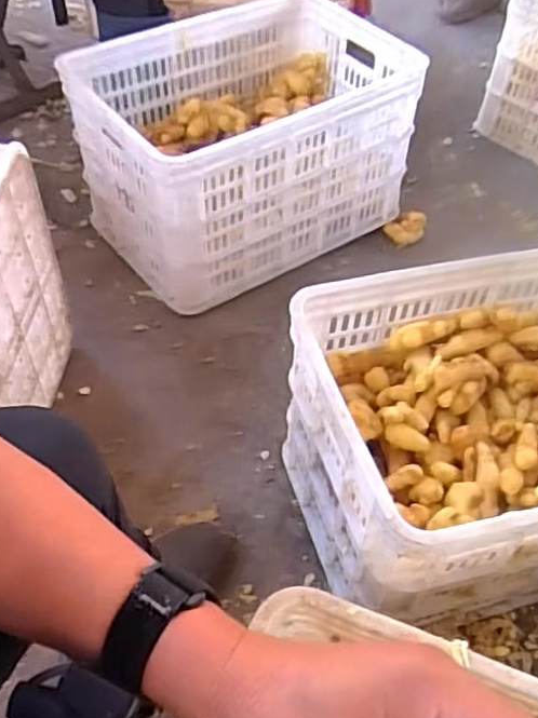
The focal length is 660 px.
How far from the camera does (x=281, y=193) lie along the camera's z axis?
114.5 centimetres

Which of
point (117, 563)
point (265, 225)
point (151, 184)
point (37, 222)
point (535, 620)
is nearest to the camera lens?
point (117, 563)

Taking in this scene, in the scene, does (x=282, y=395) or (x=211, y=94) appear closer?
(x=282, y=395)

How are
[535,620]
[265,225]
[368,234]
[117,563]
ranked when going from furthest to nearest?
[368,234] → [265,225] → [535,620] → [117,563]

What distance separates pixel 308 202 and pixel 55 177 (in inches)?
22.30

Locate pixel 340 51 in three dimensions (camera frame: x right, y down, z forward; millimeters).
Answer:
(138, -562, 1349)

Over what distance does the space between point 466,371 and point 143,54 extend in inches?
31.70

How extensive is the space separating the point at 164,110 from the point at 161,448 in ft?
2.153

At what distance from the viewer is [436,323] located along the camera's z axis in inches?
33.54

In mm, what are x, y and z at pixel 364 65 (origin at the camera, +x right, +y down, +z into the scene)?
(180, -528, 1322)

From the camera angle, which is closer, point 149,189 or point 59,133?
point 149,189

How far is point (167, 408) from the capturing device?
1030 mm

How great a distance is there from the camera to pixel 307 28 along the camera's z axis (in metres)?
1.346

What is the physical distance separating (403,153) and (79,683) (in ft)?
3.870

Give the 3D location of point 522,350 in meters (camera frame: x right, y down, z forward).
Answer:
(0.333, -0.007, 0.867)

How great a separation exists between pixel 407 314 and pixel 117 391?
468mm

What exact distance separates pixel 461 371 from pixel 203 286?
19.67 inches

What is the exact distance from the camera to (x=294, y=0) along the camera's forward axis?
1325 millimetres

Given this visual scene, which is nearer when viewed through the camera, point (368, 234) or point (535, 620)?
point (535, 620)

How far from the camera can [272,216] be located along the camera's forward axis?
1.170 metres

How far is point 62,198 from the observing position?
139.6 centimetres

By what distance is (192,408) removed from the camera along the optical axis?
3.386ft

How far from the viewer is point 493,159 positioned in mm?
1546
